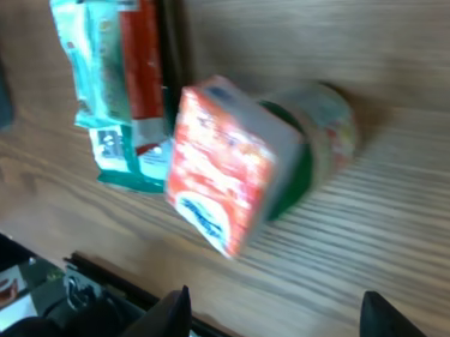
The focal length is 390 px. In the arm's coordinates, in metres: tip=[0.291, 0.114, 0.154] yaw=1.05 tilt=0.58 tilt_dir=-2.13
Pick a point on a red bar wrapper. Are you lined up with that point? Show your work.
Red bar wrapper: pixel (151, 107)
Where the gripper would land: (437, 132)
Error right in the image ≈ -0.217 m
Error up in the image ≈ -0.010 m (measured parallel to the ground, though from here the point appears above the landing spot)
Image right, in the arm's axes = (cos(yaw), sin(yaw)) = (cos(1.05), sin(1.05)) = (0.498, 0.867)
Image up, in the arm's axes = (-sin(yaw), cos(yaw)) = (-0.867, 0.498)
Move = error right × image right + error up × image up = -0.217 × (0.498, 0.867) + (-0.010) × (-0.867, 0.498) = (-0.099, -0.193) m
Goal = tip + move = (0.291, 0.114) + (-0.099, -0.193) = (0.192, -0.079) m
Length of the move = √((-0.099)² + (-0.193)²) = 0.217 m
Lined up (within 0.02 m)? 0.217 ≥ 0.02, so no
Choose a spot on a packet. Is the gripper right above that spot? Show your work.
Packet: pixel (237, 148)
Where the gripper would land: (437, 132)
Error right in the image ≈ -0.057 m
Error up in the image ≈ 0.013 m (measured parallel to the ground, though from here the point appears below the landing spot)
Image right, in the arm's axes = (cos(yaw), sin(yaw)) = (cos(1.05), sin(1.05)) = (0.498, 0.867)
Image up, in the arm's axes = (-sin(yaw), cos(yaw)) = (-0.867, 0.498)
Move = error right × image right + error up × image up = -0.057 × (0.498, 0.867) + 0.013 × (-0.867, 0.498) = (-0.040, -0.043) m
Goal = tip + move = (0.291, 0.114) + (-0.040, -0.043) = (0.251, 0.071) m
Length of the move = √((-0.040)² + (-0.043)²) = 0.059 m
Lined up (within 0.02 m)? 0.059 ≥ 0.02, so no
